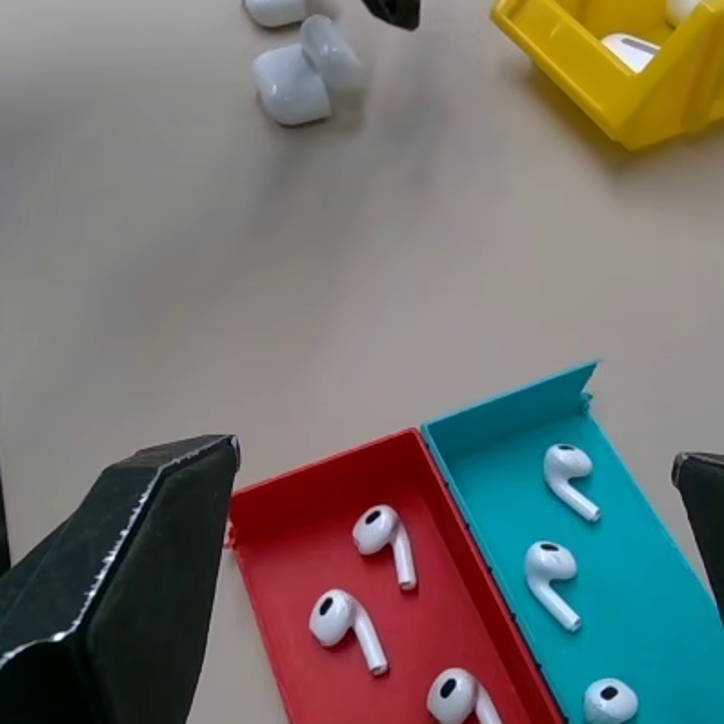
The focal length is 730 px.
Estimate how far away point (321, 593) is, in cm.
24.5
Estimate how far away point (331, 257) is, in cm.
34.2
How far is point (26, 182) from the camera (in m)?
0.38
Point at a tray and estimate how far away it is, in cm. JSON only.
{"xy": [295, 548], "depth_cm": 25.4}
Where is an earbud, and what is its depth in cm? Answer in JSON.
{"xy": [457, 693], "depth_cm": 21.8}
